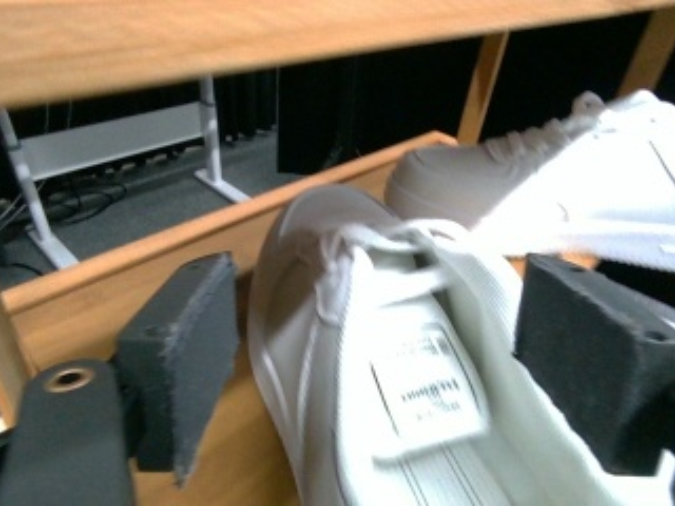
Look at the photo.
Distance from camera: which is greater, pixel 211,342 or pixel 397,83?
pixel 397,83
Distance from camera: which is greater, pixel 425,138 or pixel 108,167?
pixel 108,167
Distance from camera: which is greater, pixel 26,182 or pixel 180,405?
pixel 26,182
what is distance between pixel 180,405 and the white stand at 39,213
Use m. Leave out the unit.
1.98
Tell me how far into the scene the white stand at 39,213 sits, measured from the camera. Use m. Leave out the unit.
1.71
depth of pixel 401,129
Use m. Leave out the unit.
1.75
